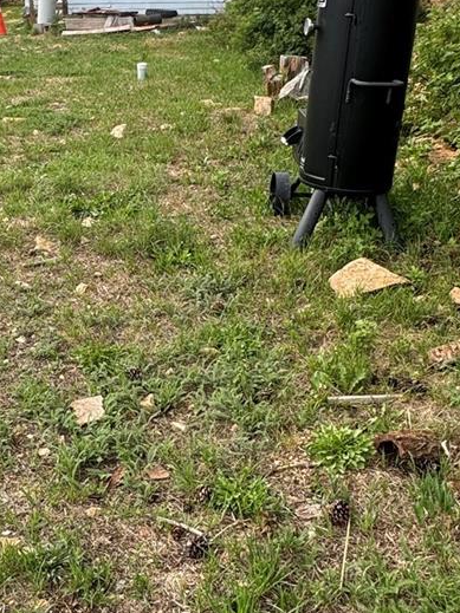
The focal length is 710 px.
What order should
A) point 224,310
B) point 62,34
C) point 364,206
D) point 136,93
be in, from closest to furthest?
point 224,310
point 364,206
point 136,93
point 62,34

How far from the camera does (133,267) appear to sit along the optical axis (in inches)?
154

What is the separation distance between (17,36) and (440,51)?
1237cm

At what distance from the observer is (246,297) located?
354cm

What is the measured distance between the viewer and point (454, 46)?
4462mm

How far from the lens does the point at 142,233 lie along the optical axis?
4210mm

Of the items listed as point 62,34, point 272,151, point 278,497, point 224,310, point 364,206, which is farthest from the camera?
point 62,34

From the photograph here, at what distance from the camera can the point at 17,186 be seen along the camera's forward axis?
5165 mm

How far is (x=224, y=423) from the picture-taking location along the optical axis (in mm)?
2686

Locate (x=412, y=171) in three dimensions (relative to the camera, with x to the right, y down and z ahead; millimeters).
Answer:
(1136, -866, 4602)

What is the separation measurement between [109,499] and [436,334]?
61.3 inches

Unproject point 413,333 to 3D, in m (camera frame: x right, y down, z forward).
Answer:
(0.76, 0.11, 3.13)

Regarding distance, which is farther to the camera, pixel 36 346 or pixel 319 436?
pixel 36 346

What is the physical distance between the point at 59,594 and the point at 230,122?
552 cm

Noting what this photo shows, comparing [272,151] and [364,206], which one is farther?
[272,151]

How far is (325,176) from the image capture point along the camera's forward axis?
374cm

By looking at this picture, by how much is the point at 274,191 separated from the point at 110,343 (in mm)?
1713

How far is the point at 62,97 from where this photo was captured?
8362 mm

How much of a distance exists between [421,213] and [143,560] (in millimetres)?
2664

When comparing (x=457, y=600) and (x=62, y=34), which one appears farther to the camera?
(x=62, y=34)

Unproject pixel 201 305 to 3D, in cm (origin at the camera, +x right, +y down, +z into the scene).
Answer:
(-15, -1, 349)

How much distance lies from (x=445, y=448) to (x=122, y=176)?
11.8 feet

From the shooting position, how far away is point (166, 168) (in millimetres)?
5570
